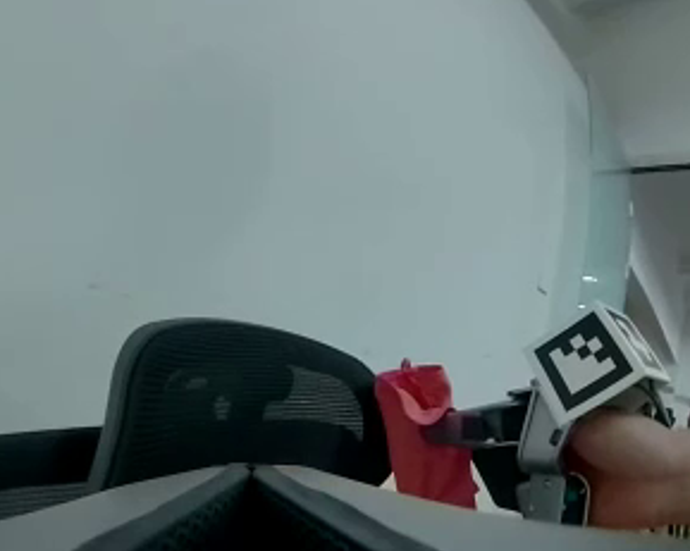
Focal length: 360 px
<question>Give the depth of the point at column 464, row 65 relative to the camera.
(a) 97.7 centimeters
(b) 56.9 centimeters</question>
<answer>a</answer>
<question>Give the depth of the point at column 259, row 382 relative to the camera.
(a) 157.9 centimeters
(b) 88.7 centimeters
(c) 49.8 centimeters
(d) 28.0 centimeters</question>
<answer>d</answer>
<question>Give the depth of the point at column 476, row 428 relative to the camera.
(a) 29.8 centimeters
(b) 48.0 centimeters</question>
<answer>a</answer>
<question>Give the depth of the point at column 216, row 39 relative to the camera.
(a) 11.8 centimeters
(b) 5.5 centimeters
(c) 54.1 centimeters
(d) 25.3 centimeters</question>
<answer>c</answer>
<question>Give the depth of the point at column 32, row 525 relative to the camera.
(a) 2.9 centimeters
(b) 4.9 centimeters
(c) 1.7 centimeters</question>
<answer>b</answer>
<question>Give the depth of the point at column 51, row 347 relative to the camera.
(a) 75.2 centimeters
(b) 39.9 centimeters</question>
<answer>b</answer>
